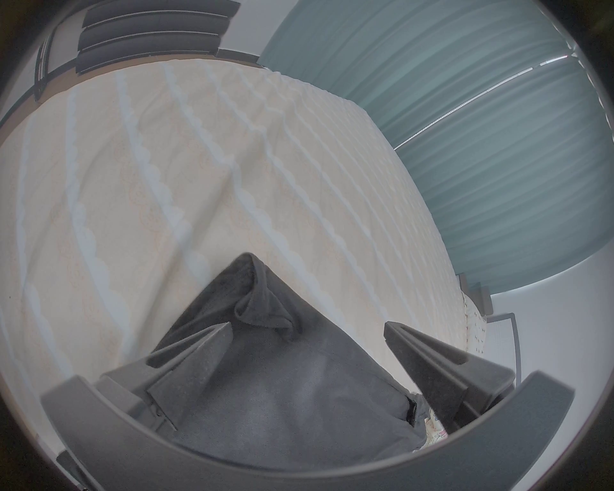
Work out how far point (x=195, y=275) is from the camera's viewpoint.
about 4.5 in
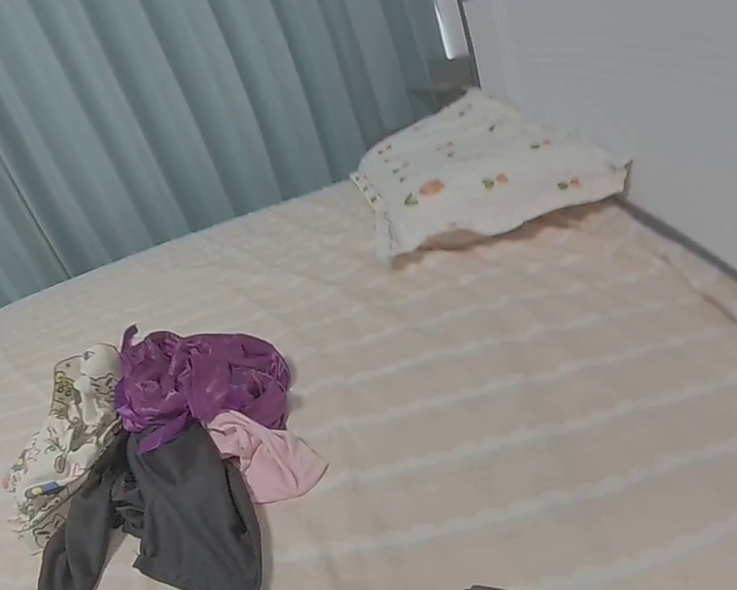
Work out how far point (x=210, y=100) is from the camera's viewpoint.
about 59.8 in
